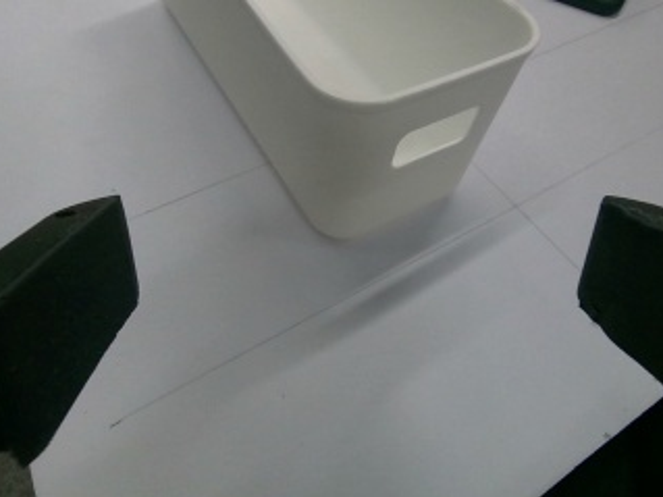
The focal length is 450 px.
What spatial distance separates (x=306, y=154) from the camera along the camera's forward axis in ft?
0.616

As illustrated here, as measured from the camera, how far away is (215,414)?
0.180 m

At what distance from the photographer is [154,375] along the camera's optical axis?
0.187m

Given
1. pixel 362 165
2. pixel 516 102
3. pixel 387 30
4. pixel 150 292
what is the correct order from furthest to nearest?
pixel 516 102
pixel 387 30
pixel 150 292
pixel 362 165

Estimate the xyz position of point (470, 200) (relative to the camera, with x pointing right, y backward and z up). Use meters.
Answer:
(0.076, -0.247, 0.026)

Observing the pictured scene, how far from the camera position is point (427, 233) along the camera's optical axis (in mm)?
233

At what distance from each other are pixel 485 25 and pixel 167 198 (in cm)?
17.3

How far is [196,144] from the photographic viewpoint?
25.8 centimetres

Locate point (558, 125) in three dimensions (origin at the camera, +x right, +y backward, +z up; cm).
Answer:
(14.2, -28.2, 7.7)

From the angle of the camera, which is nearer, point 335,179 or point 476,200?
point 335,179

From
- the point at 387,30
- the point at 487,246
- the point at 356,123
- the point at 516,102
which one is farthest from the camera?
the point at 516,102

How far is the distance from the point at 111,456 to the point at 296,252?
0.115 metres

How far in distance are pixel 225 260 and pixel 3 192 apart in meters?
0.126

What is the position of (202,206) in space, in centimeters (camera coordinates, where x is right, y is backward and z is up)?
(-6.7, -23.5, 2.2)

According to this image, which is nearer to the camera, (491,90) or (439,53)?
(491,90)

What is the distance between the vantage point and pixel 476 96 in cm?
17.0

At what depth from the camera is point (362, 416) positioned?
0.601 ft

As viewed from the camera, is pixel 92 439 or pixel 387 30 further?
pixel 387 30

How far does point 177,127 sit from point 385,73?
0.130 metres

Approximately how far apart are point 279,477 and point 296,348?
0.051 metres

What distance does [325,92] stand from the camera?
5.74 inches

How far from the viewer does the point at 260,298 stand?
209mm

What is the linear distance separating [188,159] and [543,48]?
26.2 centimetres
